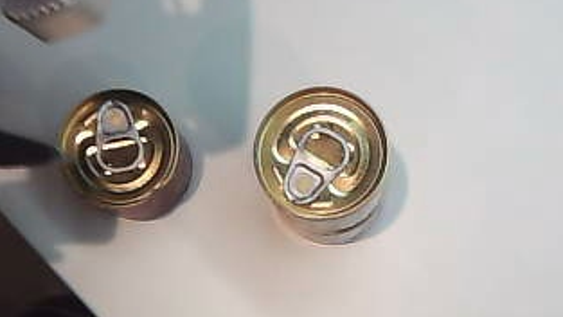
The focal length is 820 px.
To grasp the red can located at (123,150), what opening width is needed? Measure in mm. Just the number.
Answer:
63
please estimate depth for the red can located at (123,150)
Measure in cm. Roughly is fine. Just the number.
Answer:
36
